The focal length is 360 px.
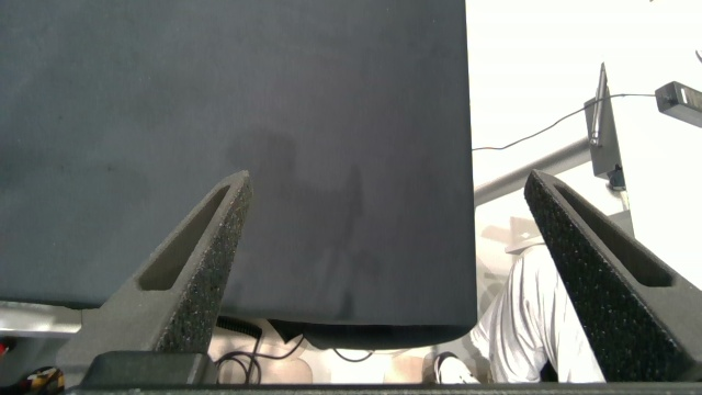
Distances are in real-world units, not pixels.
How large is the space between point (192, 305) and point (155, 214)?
0.858 ft

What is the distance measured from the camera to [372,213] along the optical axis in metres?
0.374

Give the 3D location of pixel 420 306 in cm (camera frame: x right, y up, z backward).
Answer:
(6.6, -11.1, -36.5)

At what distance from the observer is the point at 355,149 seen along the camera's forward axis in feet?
1.271

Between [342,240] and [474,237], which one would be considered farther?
[474,237]

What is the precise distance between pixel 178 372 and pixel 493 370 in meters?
1.014

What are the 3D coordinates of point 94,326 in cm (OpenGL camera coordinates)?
(-5.2, -2.5, -7.0)

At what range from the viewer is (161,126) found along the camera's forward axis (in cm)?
32.5

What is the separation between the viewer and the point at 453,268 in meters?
0.387

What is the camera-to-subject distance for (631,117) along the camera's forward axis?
64.5 centimetres

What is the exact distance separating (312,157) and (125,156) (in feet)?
0.547

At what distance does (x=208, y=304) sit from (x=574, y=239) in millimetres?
98

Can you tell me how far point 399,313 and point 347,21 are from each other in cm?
34.3

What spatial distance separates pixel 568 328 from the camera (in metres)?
0.751

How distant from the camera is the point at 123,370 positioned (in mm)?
60

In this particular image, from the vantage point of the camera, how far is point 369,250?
36.2 cm

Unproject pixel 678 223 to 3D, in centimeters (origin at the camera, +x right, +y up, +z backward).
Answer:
(54.2, -4.2, -59.4)

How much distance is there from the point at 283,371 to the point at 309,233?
2.536ft

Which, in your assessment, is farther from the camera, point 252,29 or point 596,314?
point 252,29

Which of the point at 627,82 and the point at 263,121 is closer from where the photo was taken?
the point at 263,121

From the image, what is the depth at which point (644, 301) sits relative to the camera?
7.3 cm

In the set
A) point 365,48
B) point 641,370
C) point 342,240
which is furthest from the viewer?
point 365,48

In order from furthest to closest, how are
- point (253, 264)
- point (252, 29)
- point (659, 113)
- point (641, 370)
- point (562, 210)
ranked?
point (659, 113)
point (252, 29)
point (253, 264)
point (562, 210)
point (641, 370)
